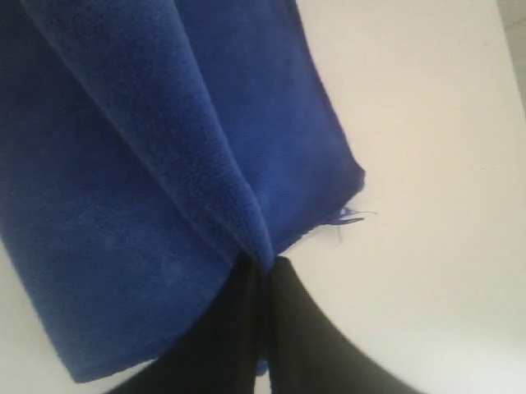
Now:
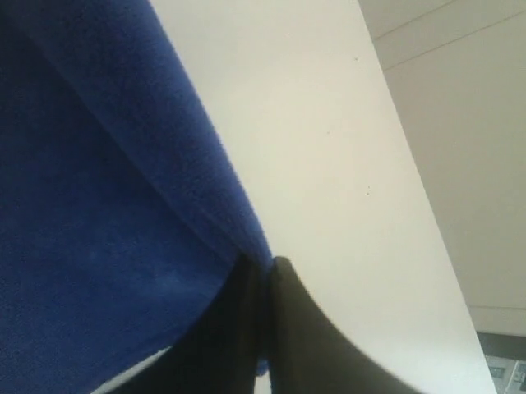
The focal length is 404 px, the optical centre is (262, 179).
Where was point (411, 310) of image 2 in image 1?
[515, 278]
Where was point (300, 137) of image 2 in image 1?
[425, 108]
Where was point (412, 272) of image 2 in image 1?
[520, 244]
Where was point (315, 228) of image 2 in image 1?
[431, 188]
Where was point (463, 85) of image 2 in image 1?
out of view
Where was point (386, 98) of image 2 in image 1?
[510, 81]
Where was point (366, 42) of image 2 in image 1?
[494, 26]
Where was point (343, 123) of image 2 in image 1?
[466, 100]
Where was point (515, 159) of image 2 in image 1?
out of view
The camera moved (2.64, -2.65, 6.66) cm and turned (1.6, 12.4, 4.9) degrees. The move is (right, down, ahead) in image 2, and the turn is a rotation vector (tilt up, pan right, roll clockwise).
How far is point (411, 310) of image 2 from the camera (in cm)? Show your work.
Same point in image 1: (515, 278)
Lens distortion: small
Corrected for the turn = (515, 278) rotated by (-1.6, -12.4, -4.9) degrees = (414, 263)
Parallax in y = 263 - 310 = -47 px
Pixels from centre = 263 - 179 = 84 px
Depth = (focal length × move down - pixels from centre × move ahead) / parallax = (404 × (-2.65) - 84 × 6.66) / (-47) = (-1070.6 - 559.44) / (-47) = -1630.04 / (-47) = 34.7 cm
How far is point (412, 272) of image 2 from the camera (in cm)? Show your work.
Same point in image 1: (520, 244)
Lens distortion: small
Corrected for the turn = (520, 244) rotated by (-1.6, -12.4, -4.9) degrees = (416, 232)
Parallax in y = 232 - 272 = -40 px
Pixels from centre = 232 - 179 = 53 px
Depth = (focal length × move down - pixels from centre × move ahead) / parallax = (404 × (-2.65) - 53 × 6.66) / (-40) = (-1070.6 - 352.98) / (-40) = -1423.58 / (-40) = 35.6 cm
